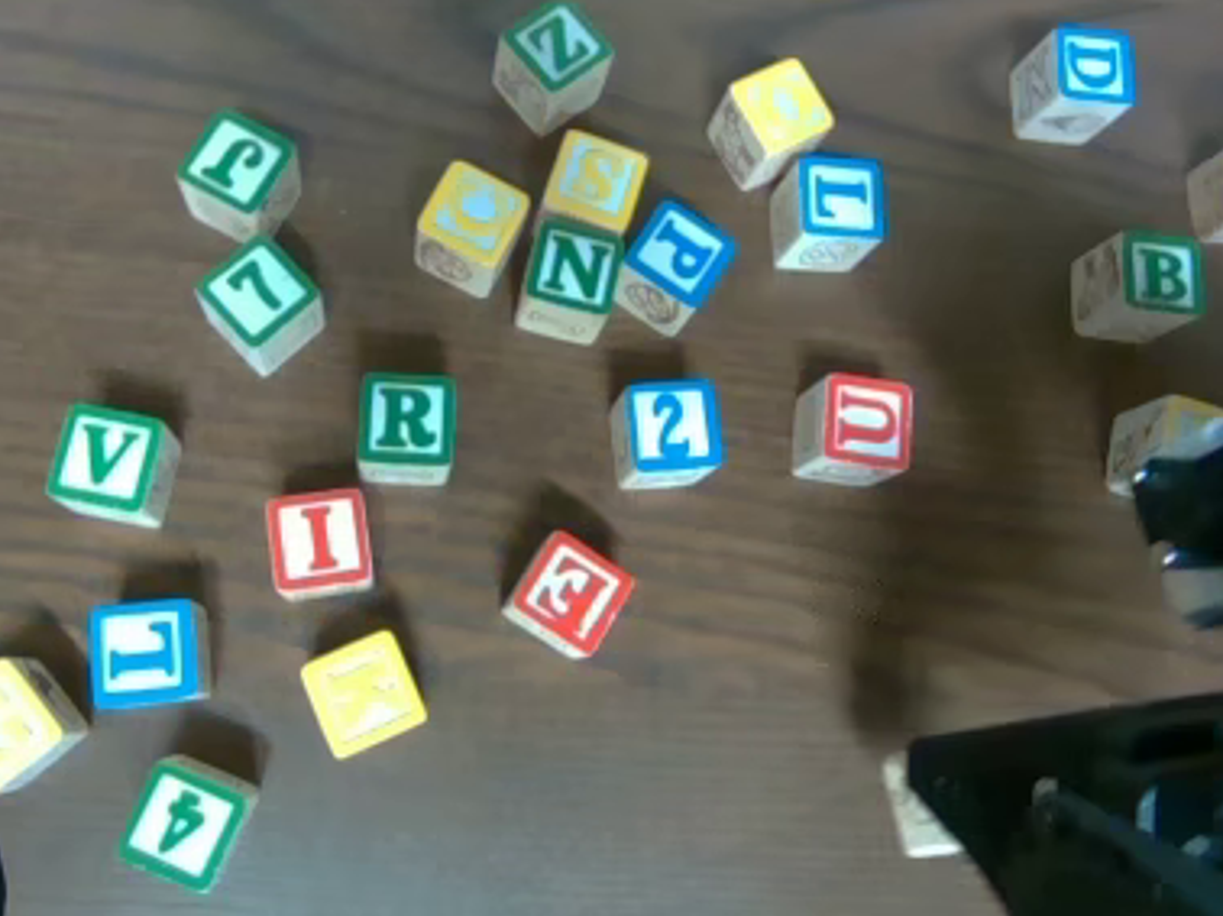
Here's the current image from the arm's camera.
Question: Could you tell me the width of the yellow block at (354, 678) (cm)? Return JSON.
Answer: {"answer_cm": 3.0}

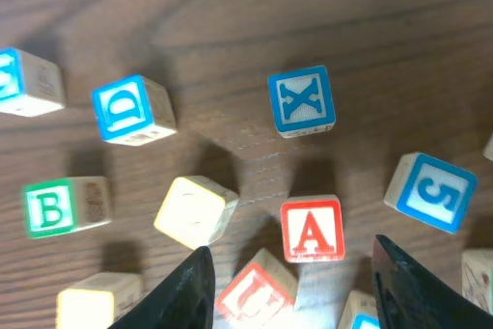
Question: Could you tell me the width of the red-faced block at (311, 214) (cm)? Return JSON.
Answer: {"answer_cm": 2.9}

